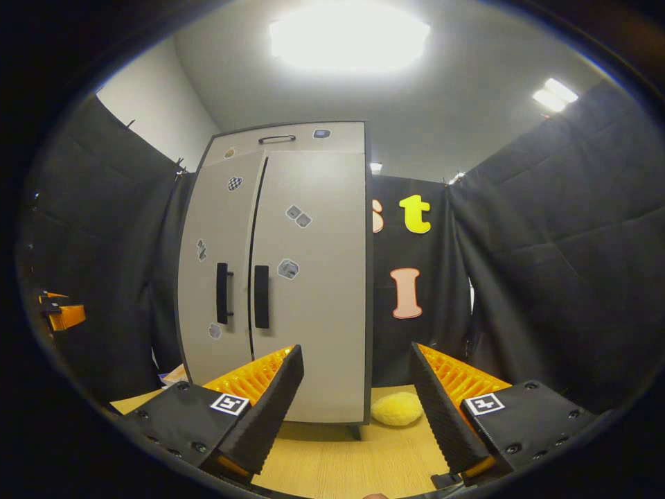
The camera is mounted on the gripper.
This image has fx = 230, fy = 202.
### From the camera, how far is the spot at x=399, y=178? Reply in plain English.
The distance from the camera to the spot at x=399, y=178 is 1225 mm.

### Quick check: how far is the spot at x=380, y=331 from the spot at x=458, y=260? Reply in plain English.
Going straight from the spot at x=380, y=331 to the spot at x=458, y=260 covers 586 mm.

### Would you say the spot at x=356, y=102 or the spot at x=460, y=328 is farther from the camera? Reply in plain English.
Between the spot at x=460, y=328 and the spot at x=356, y=102, the one that lies farther from the camera is the spot at x=356, y=102.

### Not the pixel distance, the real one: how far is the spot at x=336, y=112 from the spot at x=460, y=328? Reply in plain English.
The distance from the spot at x=336, y=112 to the spot at x=460, y=328 is 2103 mm.

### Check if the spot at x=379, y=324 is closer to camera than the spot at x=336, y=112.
Yes.

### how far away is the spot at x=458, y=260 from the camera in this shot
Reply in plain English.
The camera is separated from the spot at x=458, y=260 by 1020 mm.

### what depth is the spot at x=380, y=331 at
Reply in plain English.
Seen from the camera, the spot at x=380, y=331 lies at a depth of 1027 mm.

